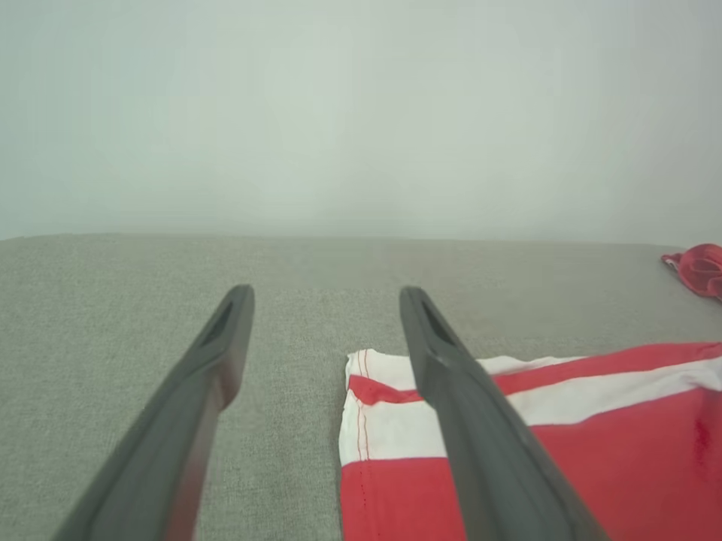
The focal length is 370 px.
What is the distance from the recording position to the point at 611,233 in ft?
2.681

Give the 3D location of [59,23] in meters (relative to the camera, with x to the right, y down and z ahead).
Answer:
(-0.342, -0.285, 0.369)

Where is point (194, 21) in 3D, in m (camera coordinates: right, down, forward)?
(-0.195, -0.296, 0.412)

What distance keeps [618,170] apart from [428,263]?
514mm

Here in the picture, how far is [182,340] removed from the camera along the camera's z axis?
0.264 metres

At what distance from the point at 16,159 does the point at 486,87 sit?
664 millimetres

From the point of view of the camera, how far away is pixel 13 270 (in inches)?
11.70

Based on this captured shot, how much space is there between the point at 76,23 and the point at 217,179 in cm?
23.9

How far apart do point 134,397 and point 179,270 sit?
0.467 ft

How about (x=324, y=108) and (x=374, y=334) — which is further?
(x=324, y=108)

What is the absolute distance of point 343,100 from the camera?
51.4cm

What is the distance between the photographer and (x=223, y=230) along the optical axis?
0.570 m

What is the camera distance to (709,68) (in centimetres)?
64.7

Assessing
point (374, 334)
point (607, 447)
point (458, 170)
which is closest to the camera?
point (607, 447)

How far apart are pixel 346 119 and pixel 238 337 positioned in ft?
1.647

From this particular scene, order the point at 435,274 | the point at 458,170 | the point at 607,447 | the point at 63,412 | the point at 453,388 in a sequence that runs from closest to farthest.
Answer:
the point at 453,388
the point at 63,412
the point at 607,447
the point at 435,274
the point at 458,170

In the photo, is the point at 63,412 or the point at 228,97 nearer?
the point at 63,412

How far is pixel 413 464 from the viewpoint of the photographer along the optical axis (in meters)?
0.216

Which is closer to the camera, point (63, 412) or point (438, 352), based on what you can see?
point (438, 352)

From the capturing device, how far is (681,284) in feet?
1.802

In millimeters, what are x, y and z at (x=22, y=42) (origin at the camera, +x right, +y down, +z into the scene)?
(-389, -267, 366)

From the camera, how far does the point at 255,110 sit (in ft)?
1.594

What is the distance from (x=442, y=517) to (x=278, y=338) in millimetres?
164
